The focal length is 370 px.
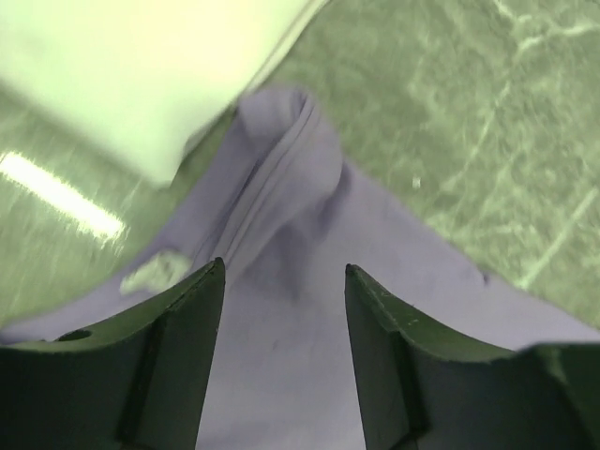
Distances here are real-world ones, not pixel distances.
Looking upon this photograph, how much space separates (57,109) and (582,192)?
364 mm

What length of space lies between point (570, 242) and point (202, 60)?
0.320 m

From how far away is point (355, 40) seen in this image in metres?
0.210

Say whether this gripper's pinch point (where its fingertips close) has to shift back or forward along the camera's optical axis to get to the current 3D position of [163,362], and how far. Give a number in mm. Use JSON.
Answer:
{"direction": "back", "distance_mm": 65}

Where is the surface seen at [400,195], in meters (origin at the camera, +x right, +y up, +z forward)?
(0.068, 0.021, 0.246)

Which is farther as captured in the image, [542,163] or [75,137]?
[542,163]

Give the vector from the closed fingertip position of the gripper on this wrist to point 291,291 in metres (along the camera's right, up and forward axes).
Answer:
(0.001, -0.023, 0.087)

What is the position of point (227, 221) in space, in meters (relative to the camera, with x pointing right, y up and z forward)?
(-0.042, 0.003, 0.215)

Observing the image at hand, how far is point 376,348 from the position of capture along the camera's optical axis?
90 mm

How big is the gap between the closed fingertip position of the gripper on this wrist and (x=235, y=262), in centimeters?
7.5

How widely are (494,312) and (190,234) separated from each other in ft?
0.812

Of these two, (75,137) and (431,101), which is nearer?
(75,137)

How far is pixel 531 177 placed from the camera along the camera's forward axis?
275 mm

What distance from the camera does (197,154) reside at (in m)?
0.201

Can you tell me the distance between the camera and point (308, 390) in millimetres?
266

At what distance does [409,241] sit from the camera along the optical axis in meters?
0.257

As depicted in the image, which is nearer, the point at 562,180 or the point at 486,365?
the point at 486,365

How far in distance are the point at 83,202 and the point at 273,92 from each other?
11.6cm

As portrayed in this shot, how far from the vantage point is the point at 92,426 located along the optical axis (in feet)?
0.200

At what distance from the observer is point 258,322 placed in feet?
0.773

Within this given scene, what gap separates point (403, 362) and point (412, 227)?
7.82 inches

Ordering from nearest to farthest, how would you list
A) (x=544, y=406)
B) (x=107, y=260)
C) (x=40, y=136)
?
(x=544, y=406) → (x=40, y=136) → (x=107, y=260)

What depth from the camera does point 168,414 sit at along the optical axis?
0.088 meters

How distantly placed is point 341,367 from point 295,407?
0.146ft

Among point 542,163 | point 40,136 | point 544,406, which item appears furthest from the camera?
point 542,163

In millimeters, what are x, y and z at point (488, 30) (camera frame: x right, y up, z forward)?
(122, 126, 232)

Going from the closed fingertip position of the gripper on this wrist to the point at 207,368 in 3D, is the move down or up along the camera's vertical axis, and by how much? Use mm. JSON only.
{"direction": "down", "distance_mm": 30}
